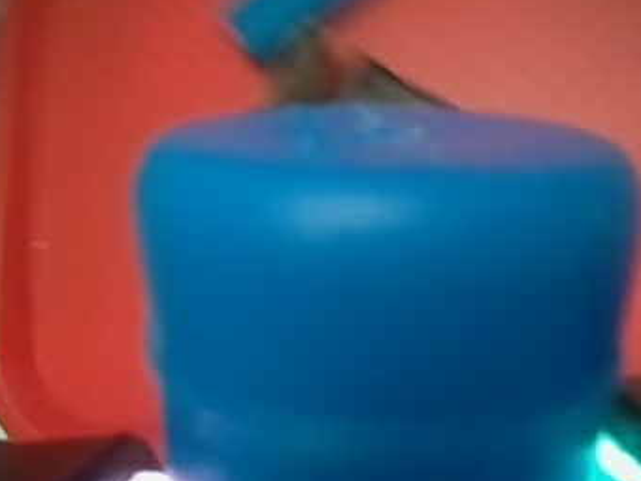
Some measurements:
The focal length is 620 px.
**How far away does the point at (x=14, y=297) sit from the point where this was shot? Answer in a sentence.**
The point at (x=14, y=297) sits 25.4 cm from the camera.

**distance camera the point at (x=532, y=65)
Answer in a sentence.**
The point at (x=532, y=65) is at a depth of 20.4 cm.

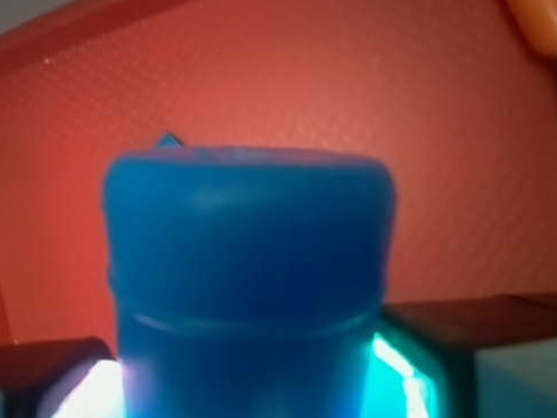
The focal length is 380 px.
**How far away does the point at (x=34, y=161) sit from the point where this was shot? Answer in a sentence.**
The point at (x=34, y=161) sits 22.2 cm from the camera.

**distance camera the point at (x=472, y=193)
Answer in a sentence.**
The point at (x=472, y=193) is at a depth of 20.0 cm.

